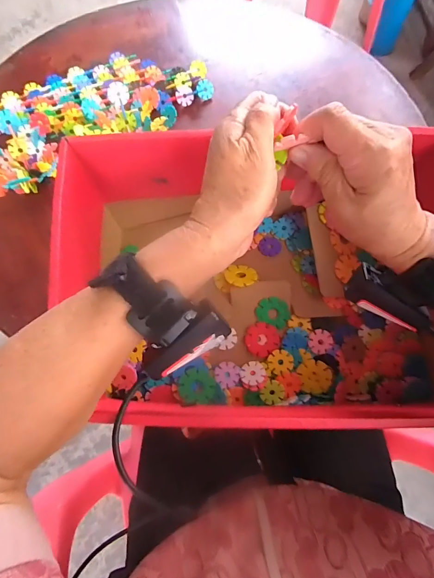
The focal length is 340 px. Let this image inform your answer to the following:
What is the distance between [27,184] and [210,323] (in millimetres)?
399

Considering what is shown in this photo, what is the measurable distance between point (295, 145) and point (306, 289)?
260 millimetres

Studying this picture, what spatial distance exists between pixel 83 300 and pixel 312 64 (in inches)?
26.90

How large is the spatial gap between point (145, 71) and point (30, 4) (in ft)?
4.315

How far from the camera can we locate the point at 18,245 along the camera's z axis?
496 mm

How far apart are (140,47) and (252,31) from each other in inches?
8.85

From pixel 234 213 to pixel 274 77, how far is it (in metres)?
0.575

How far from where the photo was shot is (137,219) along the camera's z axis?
481 millimetres

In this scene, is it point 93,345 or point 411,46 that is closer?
point 93,345

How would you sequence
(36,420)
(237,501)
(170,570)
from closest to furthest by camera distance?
(36,420)
(170,570)
(237,501)

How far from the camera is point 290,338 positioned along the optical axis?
0.438 m

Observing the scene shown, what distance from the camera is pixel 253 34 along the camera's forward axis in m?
0.678

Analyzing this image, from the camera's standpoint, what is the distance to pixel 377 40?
4.211 ft

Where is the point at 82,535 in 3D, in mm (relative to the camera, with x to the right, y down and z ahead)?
(-316, 580, 800)

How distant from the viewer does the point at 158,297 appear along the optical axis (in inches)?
8.24

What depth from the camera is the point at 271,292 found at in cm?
44.8

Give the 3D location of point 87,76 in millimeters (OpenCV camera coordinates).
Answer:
(-229, -377, 602)

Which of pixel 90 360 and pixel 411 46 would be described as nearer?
pixel 90 360

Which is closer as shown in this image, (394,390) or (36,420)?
(36,420)

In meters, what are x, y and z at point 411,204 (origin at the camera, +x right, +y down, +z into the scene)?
(0.130, -0.056, 0.227)

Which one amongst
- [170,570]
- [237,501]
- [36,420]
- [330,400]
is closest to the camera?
[36,420]

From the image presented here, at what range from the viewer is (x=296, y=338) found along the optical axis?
1.434ft

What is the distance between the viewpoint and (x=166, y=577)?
22.5 cm
